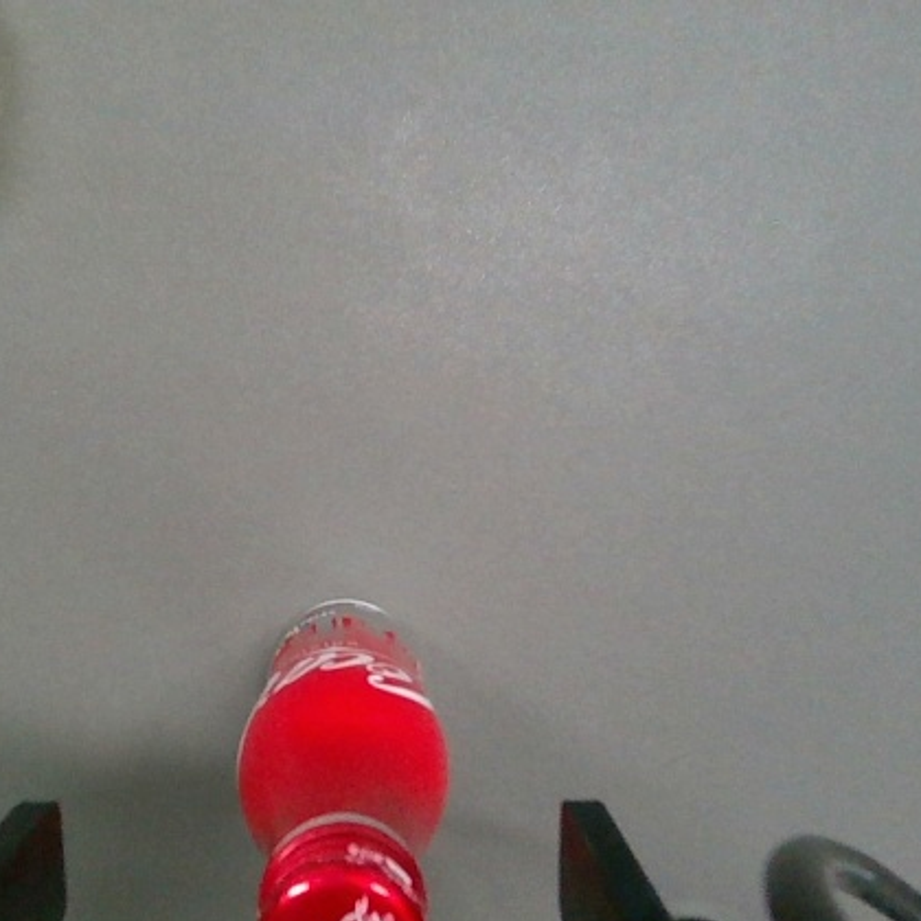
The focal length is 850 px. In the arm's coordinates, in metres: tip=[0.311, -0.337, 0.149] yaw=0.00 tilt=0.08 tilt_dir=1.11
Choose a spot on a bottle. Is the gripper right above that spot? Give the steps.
Bottle: pixel (340, 867)
Going straight down, the gripper lands at: (302, 817)
Gap right in the picture ≈ 0.006 m
Gap up in the picture ≈ 0.002 m
Picture right, in the arm's axes = (cos(yaw), sin(yaw)) = (cos(0.00), sin(0.00)) = (1.000, 0.000)
Picture up, in the arm's axes = (-sin(yaw), cos(yaw)) = (0.000, 1.000)
Move = gap right × picture right + gap up × picture up = 0.006 × (1.000, 0.000) + 0.002 × (0.000, 1.000) = (0.006, 0.002) m
Goal = tip + move = (0.311, -0.337) + (0.006, 0.002) = (0.317, -0.335) m
Distance to move = √(0.006² + 0.002²) = 0.006 m
Lined up (within 0.02 m)? 0.006 < 0.02, so yes
